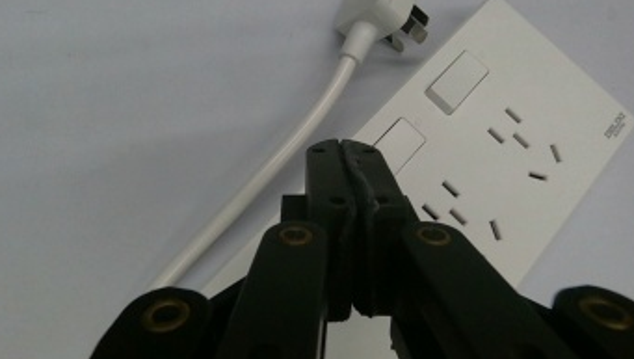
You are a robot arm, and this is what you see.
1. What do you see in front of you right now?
My closed black gripper is over a white power strip with switches and sockets, and a white plug on a thick white cord lies beside it.
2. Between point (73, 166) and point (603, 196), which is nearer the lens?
Looking at point (603, 196) and point (73, 166), what sits nearer the lens is point (73, 166).
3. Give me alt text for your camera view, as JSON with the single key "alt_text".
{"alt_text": "A black robot gripper above a white socket panel, with a white plug and cord next to it."}
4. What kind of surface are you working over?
A plain, pale grey surface.
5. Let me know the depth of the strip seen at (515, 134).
The strip seen at (515, 134) has a depth from the camera of 16.6 centimeters.
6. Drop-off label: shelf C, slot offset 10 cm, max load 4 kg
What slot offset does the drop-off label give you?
The label gives a slot offset of 10 cm.
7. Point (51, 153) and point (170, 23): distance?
Between point (51, 153) and point (170, 23), the distance is 7.6 centimeters.
